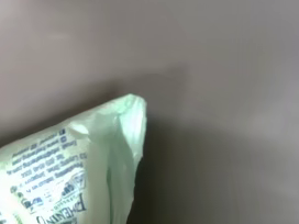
Prompt: Tell me how far it is between the spot at pixel <78, 197> and the spot at pixel <78, 60>. Answer in inches.
Response: 1.7 in.

Prompt: Give the depth of the spot at pixel <232, 107> relative to the camera. Answer in inches.
Response: 4.2 in.

Prompt: Estimate the camera's range to the spot at pixel <111, 124>. Answer in inches.
Response: 4.0 in.

Prompt: what depth is the spot at pixel <78, 197> at
Answer in inches.
Response: 3.5 in.

Prompt: What's the range from the camera to the spot at pixel <227, 63>, in inches?
Response: 4.1 in.

